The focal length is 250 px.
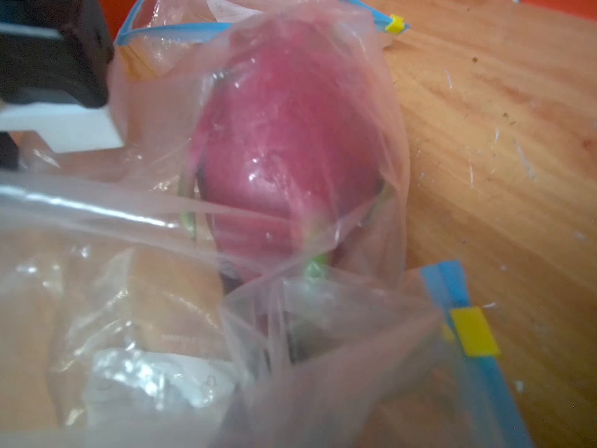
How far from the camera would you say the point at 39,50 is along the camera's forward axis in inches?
2.69

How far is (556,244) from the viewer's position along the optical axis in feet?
0.516

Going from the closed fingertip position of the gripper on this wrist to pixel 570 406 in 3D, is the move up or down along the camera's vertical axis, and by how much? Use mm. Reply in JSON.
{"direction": "down", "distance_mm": 26}

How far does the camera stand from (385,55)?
0.813 ft

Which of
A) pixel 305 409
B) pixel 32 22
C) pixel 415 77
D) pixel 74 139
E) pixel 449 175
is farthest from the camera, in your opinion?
pixel 415 77

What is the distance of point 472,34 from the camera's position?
261 millimetres

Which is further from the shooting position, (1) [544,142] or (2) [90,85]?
(1) [544,142]

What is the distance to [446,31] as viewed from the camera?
265 millimetres

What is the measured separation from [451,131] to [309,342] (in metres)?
0.179

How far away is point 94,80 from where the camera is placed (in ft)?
0.256

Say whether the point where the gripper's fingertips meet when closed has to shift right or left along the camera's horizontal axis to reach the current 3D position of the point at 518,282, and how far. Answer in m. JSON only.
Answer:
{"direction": "right", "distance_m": 0.126}

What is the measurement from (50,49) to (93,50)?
11 mm

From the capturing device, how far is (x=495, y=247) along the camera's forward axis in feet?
0.515

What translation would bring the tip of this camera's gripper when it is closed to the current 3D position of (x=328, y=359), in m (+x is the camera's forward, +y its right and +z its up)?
(0.033, 0.022, -0.015)

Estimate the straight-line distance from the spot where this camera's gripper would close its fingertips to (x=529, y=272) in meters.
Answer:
0.147

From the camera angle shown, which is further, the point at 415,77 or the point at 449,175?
the point at 415,77

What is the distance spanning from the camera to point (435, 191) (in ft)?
0.575

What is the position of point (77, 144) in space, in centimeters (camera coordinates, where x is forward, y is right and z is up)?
(9.1, -8.8, 2.9)

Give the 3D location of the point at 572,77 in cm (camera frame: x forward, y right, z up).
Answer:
(22.5, 22.6, 11.3)

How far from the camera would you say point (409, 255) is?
15.4cm

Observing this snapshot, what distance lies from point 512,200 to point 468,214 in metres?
0.031

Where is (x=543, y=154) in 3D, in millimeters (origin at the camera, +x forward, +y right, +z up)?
(188, 170, 46)

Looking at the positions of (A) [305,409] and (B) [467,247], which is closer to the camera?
(A) [305,409]

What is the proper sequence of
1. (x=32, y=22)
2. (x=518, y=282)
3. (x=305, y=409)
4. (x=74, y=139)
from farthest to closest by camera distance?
(x=518, y=282), (x=305, y=409), (x=74, y=139), (x=32, y=22)

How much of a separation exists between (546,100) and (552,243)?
0.411ft

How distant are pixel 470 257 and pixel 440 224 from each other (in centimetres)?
2.3

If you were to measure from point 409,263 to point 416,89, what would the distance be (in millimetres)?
152
